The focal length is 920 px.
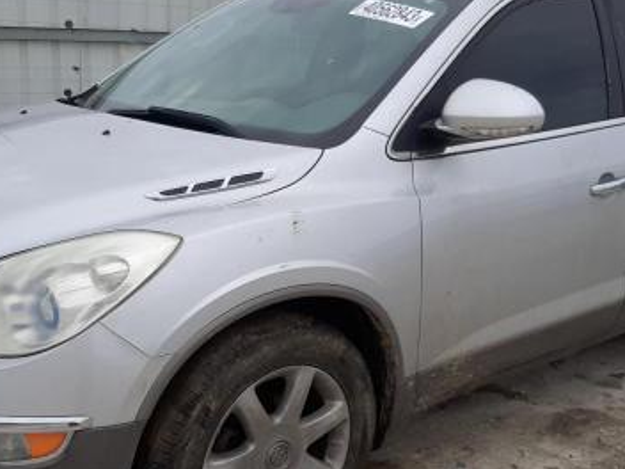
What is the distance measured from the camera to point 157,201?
238 centimetres

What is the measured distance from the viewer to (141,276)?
7.29ft

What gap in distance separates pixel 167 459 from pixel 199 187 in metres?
0.72

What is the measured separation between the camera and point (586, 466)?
3472 millimetres

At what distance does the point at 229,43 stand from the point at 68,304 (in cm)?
167

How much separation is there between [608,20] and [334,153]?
150 centimetres

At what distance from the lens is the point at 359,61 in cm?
306

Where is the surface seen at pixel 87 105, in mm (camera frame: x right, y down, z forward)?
(-856, -488, 3529)

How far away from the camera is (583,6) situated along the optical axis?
11.5 ft

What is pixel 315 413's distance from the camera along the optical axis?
8.80 ft

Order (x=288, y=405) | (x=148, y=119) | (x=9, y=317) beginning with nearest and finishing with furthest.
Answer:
(x=9, y=317) → (x=288, y=405) → (x=148, y=119)

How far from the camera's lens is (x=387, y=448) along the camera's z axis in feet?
11.7

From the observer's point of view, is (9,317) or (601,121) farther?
(601,121)

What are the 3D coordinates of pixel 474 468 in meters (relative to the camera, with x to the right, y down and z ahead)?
(0.62, 0.89, 3.44)

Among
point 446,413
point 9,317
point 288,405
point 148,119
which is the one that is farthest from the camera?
point 446,413

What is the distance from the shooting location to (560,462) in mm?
3495

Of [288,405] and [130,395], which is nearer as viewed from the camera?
[130,395]

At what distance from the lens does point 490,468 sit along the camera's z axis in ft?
11.3

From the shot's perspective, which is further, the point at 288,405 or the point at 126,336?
the point at 288,405

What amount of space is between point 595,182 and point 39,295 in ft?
6.70

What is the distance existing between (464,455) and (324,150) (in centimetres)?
150

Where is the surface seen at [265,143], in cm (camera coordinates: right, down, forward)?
(-14, -27, 275)

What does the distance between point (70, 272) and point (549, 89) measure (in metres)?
1.89
